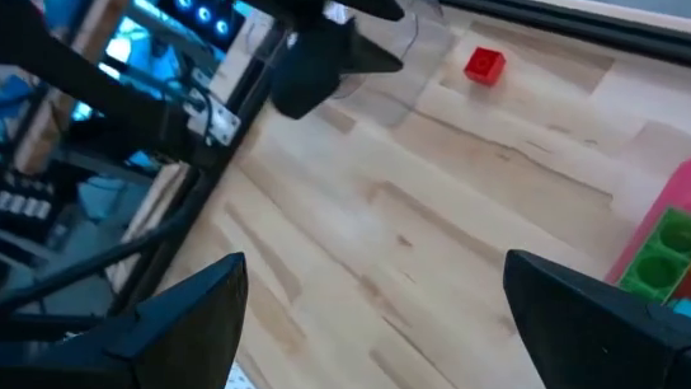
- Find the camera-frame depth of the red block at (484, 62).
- Around 457 mm.
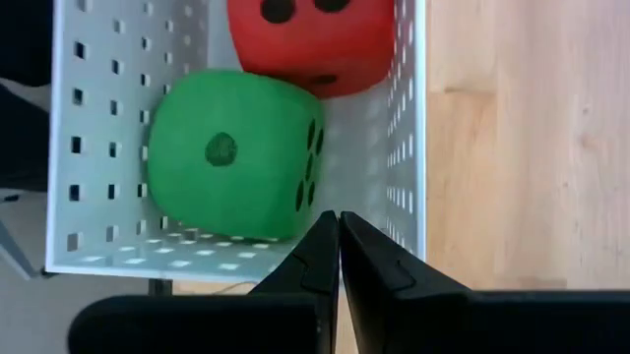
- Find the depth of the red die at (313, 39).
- Around 156 mm.
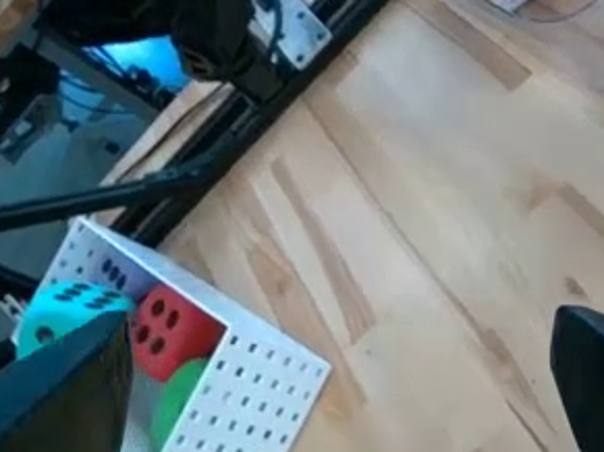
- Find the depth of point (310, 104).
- Around 714 mm.
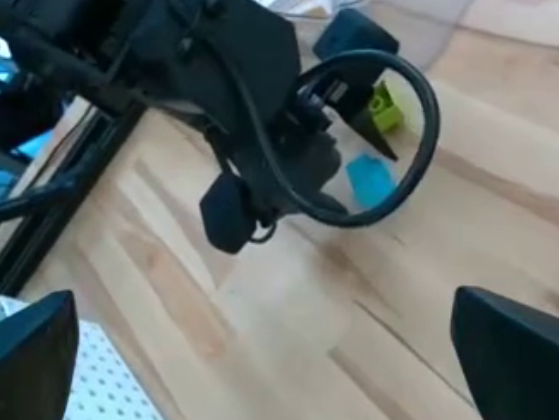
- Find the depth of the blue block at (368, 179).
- Around 427 mm.
